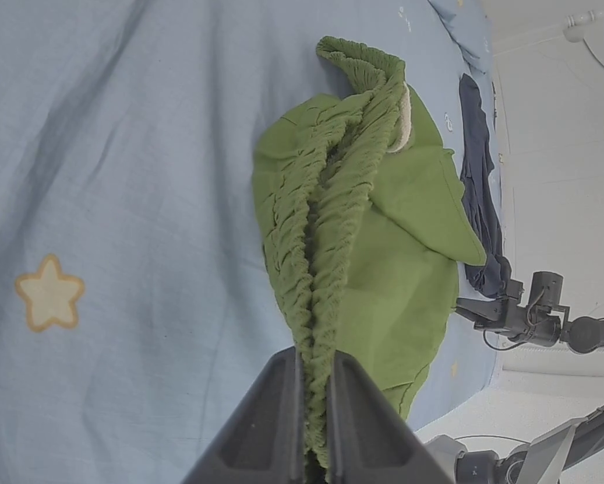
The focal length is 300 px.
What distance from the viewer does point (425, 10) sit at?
52.9 centimetres

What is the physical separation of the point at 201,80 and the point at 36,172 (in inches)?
4.65

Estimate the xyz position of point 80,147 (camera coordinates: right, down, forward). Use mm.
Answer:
(-119, -46, 134)

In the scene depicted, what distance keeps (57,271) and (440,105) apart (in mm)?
617

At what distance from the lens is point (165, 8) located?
15.6 cm

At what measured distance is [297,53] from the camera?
9.65 inches

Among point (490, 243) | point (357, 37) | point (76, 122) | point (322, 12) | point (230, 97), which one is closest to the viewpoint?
point (76, 122)

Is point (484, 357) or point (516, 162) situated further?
point (516, 162)

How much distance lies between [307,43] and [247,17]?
0.239 ft

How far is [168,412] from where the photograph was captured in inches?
6.64

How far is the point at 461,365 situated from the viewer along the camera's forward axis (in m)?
0.564

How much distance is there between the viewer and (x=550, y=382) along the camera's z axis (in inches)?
26.88

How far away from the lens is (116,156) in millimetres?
149

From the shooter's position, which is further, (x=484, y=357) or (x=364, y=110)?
(x=484, y=357)

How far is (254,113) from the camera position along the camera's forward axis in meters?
0.214

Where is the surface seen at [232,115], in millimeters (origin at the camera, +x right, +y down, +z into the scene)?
(-51, -89, 201)

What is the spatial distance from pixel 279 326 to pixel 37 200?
0.583ft

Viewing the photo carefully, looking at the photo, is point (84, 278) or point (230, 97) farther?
point (230, 97)

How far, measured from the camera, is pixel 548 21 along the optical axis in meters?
0.908

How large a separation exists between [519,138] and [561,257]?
468mm

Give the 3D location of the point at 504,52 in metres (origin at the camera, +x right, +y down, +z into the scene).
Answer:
(0.912, -0.817, 1.013)

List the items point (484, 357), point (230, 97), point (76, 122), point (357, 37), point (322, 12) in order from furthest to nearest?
point (484, 357), point (357, 37), point (322, 12), point (230, 97), point (76, 122)
